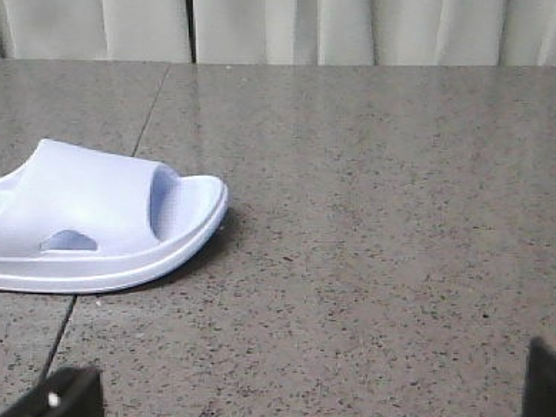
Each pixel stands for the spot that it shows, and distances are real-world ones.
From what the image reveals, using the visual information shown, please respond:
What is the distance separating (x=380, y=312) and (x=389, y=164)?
0.610ft

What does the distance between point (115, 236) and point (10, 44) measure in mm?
437

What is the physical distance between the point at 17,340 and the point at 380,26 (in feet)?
1.685

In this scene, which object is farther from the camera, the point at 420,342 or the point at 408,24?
the point at 408,24

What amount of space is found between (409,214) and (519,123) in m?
0.200

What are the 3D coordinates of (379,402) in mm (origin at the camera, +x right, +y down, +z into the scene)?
(50, 96, 345)

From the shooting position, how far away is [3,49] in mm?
766

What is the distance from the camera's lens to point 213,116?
0.636 metres

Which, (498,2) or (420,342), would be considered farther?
(498,2)

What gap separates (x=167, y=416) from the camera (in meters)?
0.337

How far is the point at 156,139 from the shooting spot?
0.595 meters

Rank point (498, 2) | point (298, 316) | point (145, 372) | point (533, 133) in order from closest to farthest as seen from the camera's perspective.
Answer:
point (145, 372) < point (298, 316) < point (533, 133) < point (498, 2)

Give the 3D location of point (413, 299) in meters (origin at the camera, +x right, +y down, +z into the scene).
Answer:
(0.080, 0.054, 0.413)

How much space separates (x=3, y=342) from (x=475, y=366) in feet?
0.824

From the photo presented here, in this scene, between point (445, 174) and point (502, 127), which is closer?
point (445, 174)

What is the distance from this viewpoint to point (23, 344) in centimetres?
38.1

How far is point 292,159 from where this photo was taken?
1.858ft

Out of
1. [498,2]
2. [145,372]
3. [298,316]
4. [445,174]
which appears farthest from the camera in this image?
[498,2]

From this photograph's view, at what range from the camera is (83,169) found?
43.7 cm

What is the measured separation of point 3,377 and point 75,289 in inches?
2.69

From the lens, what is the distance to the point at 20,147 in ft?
1.901

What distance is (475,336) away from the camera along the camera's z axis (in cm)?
38.6

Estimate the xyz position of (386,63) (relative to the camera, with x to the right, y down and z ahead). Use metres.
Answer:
(0.118, -0.157, 0.762)
